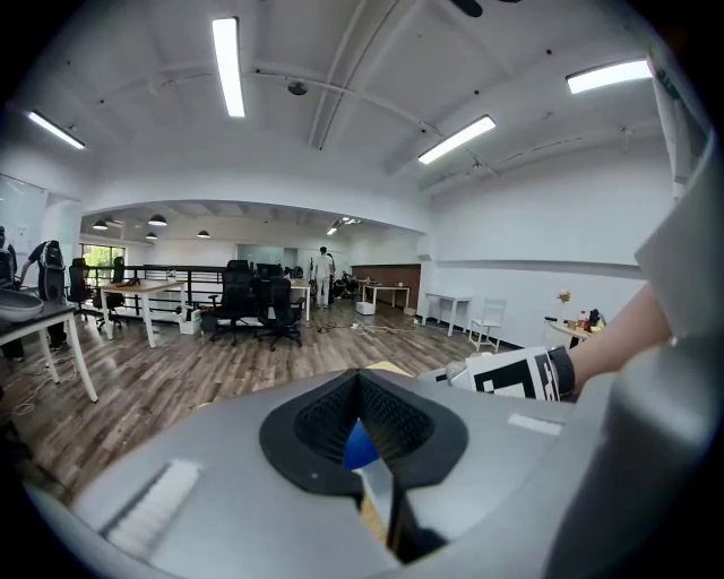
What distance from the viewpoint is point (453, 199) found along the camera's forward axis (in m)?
3.351

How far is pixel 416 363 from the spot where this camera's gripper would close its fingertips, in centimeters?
219.6

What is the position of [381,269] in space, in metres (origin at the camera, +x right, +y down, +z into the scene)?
(0.879, -0.621, 6.352)

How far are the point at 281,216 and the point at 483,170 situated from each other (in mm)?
5617

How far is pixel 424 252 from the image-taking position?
4.039m

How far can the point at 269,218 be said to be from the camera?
207.29 inches

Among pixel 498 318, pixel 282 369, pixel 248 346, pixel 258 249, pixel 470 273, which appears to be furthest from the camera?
pixel 258 249

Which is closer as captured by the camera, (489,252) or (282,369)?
(282,369)

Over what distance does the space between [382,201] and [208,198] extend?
10.850ft

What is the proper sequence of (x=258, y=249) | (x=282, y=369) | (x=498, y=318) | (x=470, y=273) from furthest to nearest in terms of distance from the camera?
1. (x=258, y=249)
2. (x=470, y=273)
3. (x=498, y=318)
4. (x=282, y=369)

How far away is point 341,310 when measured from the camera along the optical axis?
4.679 m

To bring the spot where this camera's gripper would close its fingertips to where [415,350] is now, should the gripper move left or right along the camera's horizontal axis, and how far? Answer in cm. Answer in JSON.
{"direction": "right", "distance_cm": 83.8}

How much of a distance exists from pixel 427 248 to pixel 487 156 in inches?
92.09

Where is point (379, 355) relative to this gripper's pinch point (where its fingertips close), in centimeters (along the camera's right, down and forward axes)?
(27.4, 87.7, 206.3)

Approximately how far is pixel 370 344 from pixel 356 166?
3417 millimetres

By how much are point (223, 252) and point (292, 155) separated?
4.387 metres

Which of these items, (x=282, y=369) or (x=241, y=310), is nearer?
(x=282, y=369)

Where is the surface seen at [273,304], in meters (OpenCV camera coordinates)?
(-1.031, 0.226, 1.937)

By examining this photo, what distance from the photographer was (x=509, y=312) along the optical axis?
237.8cm

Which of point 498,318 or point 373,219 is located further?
point 373,219

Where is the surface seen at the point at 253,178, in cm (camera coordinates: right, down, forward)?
(-180.7, -187.6, 239.5)

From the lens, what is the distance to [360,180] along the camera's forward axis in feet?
10.381

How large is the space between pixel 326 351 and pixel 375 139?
362.5 centimetres

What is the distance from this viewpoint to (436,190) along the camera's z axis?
356.4cm

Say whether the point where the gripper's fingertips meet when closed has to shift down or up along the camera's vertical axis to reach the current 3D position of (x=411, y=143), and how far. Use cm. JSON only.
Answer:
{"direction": "up", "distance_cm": 264.8}

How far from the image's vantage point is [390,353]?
225.1 cm

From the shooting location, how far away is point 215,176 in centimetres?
211.7
